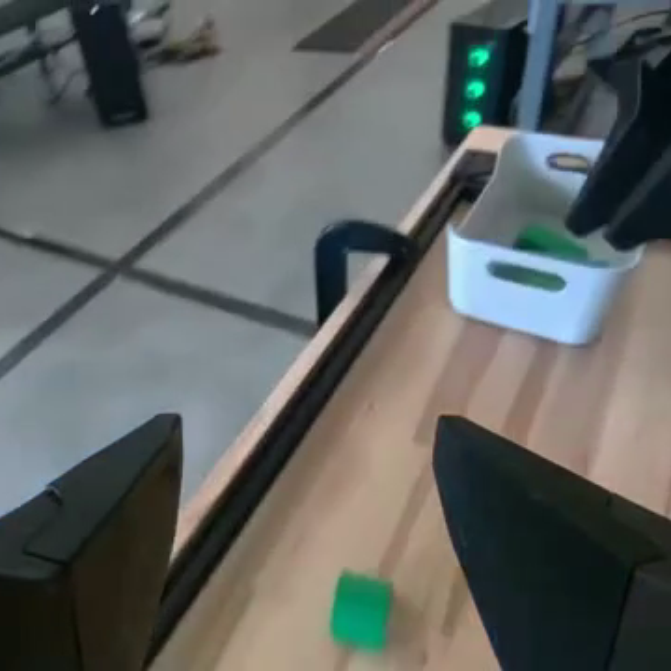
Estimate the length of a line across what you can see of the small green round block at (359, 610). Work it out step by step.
Real size ≈ 3.0 cm
Edge pixels: (332, 606), (387, 615)
Size in pixels = sqrt((387 - 332)^2 + (615 - 606)^2) = 56 px
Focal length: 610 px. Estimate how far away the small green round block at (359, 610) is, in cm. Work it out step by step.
Depth = focal length * real size / size in pixels = 610 * 3.0 / 56 = 32.7 cm
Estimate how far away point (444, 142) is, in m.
2.681
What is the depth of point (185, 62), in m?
4.018
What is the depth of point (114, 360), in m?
1.894
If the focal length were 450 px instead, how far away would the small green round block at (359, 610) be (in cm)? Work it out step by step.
Depth = focal length * real size / size in pixels = 450 * 3.0 / 56 = 24.1 cm
